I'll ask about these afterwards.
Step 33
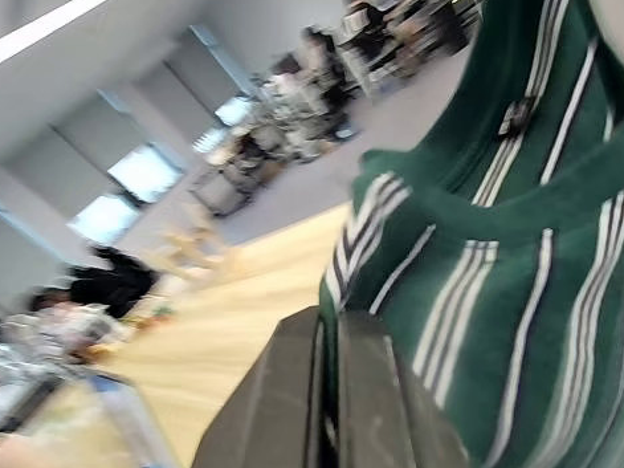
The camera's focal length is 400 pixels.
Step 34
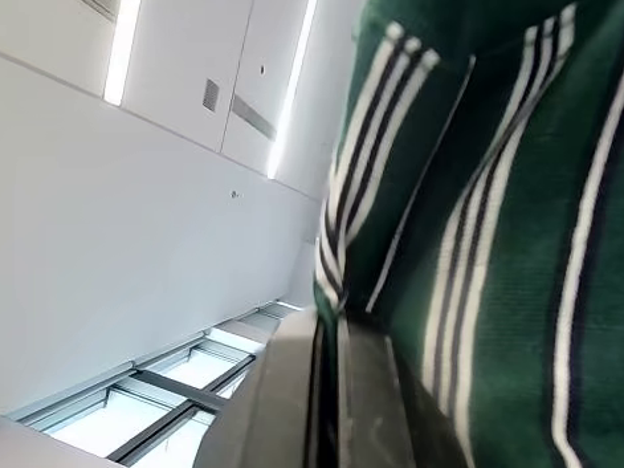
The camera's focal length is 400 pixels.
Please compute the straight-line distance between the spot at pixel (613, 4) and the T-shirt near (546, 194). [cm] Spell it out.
Four centimetres
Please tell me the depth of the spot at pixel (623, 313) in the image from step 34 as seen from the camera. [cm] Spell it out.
Seven centimetres
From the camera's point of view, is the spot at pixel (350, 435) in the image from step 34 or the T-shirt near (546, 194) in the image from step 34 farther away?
The T-shirt near (546, 194) in the image from step 34
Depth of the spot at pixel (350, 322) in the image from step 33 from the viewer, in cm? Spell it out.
Eight centimetres
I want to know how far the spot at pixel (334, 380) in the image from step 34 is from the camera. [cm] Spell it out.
Seven centimetres
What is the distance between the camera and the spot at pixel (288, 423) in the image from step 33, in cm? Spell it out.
Six centimetres
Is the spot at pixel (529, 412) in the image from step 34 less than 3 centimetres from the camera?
No
